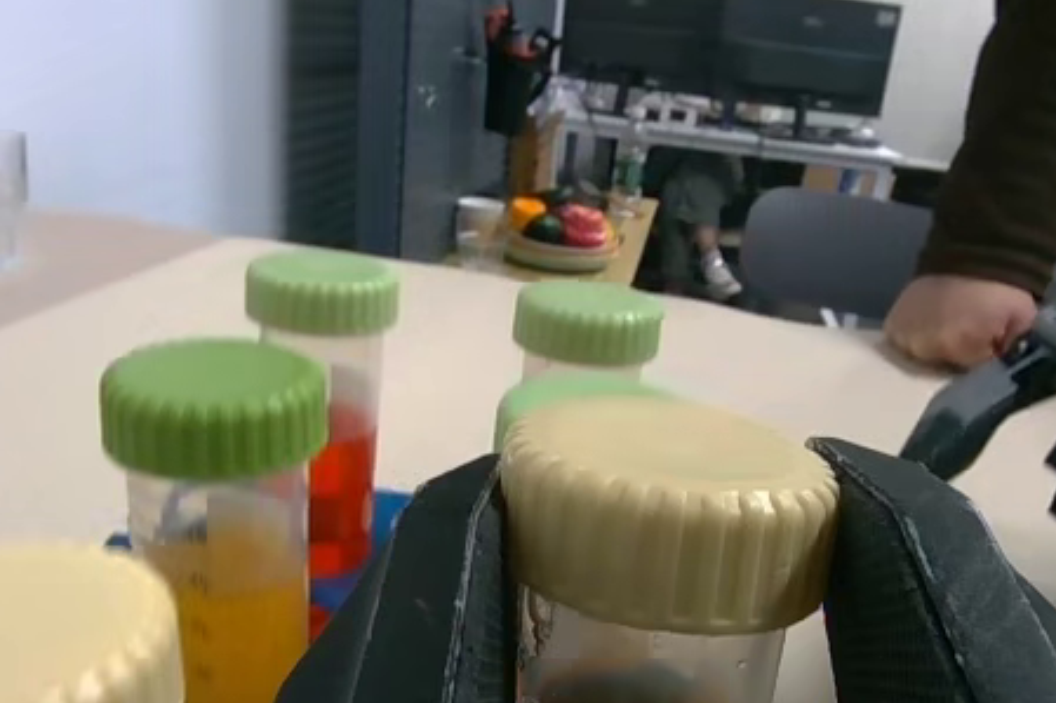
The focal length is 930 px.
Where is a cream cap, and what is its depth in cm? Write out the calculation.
Position in the image: (664, 513)
Endpoints: (507, 500), (834, 532)
Size in the image = √((834 − 507)² + (532 − 500)²) = 329 px
Physical size ≈ 3.0 cm
Depth = focal length × physical size ÷ size in the image = 930 × 3.0 ÷ 329 = 8.5 cm
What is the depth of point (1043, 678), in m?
0.060
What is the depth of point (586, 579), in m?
0.081
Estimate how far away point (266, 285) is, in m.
0.209
